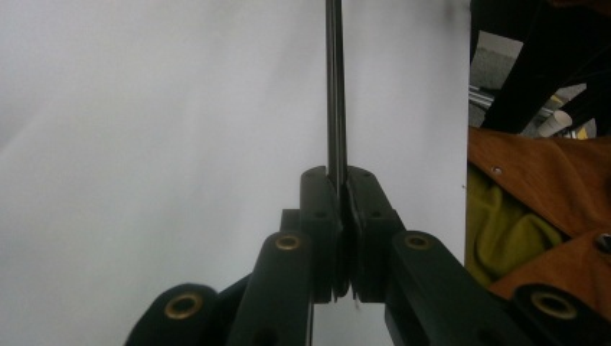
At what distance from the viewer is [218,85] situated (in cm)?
22.9

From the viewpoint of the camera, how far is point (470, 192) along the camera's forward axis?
28.8cm

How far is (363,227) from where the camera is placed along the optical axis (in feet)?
0.244

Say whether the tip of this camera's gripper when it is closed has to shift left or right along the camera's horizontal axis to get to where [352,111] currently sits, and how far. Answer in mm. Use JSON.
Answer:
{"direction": "right", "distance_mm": 26}

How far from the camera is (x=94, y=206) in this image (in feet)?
0.561

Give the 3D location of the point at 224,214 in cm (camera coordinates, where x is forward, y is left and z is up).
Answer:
(18.2, 4.8, -2.4)

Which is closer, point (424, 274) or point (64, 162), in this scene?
point (424, 274)

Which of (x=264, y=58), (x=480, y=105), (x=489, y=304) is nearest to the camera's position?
(x=489, y=304)

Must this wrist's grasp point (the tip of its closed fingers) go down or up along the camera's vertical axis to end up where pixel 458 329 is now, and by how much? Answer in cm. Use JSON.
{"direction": "down", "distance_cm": 1.6}

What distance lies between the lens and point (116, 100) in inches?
8.19

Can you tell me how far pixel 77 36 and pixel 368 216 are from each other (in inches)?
10.45

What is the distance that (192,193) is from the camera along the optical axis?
18.5 cm

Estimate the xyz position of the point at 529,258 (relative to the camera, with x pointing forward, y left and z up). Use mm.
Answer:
(253, -183, -70)

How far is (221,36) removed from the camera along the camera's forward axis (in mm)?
256

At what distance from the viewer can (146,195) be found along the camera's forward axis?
7.07 inches

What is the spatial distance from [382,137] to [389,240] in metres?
0.168

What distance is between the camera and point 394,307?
2.83 inches

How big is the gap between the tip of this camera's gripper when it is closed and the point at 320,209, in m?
0.035

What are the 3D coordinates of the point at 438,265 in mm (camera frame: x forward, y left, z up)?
(61, -26, -18)

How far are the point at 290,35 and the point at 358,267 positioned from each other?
24.4 cm

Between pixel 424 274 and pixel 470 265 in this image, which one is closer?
pixel 424 274

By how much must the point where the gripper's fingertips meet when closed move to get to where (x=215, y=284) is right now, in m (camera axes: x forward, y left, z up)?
(0.049, 0.057, -0.051)

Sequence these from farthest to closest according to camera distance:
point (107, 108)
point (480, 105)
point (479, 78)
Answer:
1. point (479, 78)
2. point (480, 105)
3. point (107, 108)

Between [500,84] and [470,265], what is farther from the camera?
[500,84]

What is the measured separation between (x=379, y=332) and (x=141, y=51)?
0.249 m

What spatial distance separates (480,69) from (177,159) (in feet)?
5.161

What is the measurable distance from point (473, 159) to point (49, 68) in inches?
13.87
